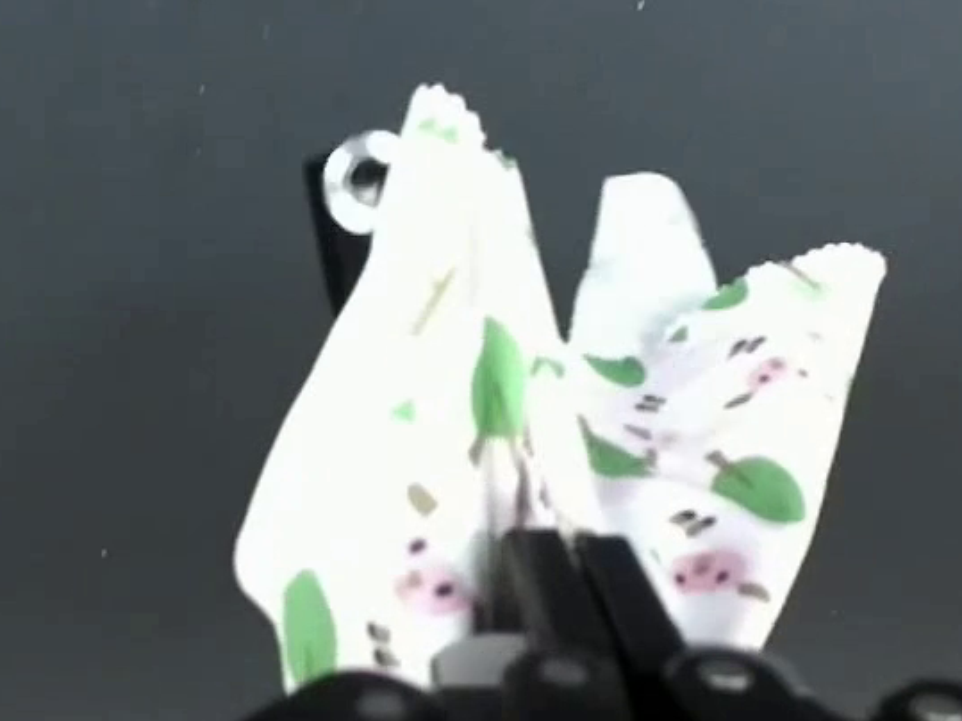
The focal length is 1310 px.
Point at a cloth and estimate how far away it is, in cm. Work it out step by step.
Position in the image: (643, 429)
Endpoints: (314, 367), (806, 554)
Size in the image = √((806 − 314)² + (554 − 367)²) = 526 px
Real size ≈ 7.2 cm
Depth = focal length × real size ÷ size in the image = 1310 × 7.2 ÷ 526 = 17.9 cm
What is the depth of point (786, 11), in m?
0.45
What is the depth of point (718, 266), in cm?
48.6
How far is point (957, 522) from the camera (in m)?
0.53
